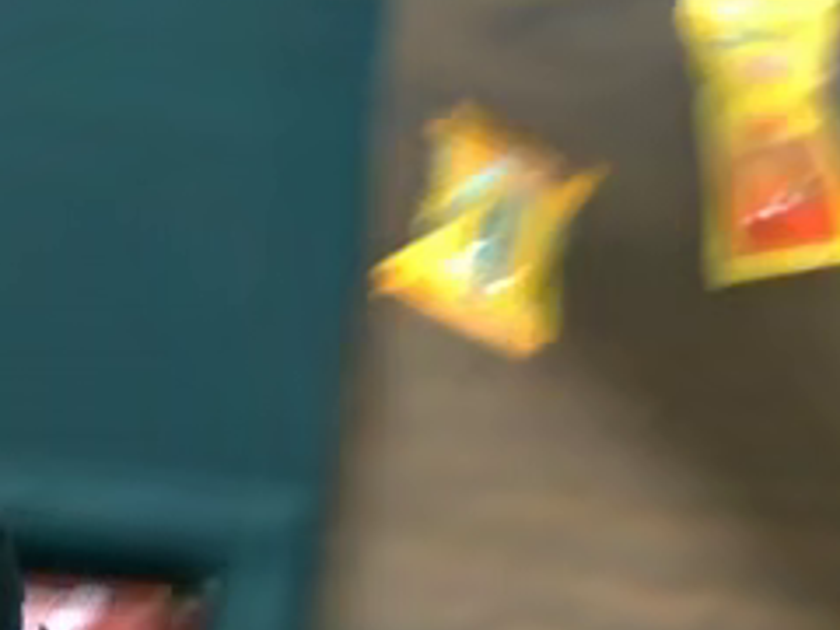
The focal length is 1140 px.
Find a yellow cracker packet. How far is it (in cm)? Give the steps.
Position in the image: (467, 274)
Opposite edges: (456, 326), (526, 143)
Span in the image = √((526 - 456)² + (326 - 143)²) = 196 px
True span ≈ 7.4 cm
Distance from the camera = focal length × true span / span in the image = 1140 × 7.4 / 196 = 43.0 cm
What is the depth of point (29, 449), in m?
0.311
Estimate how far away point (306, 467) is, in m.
0.321
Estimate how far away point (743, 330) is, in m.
0.442
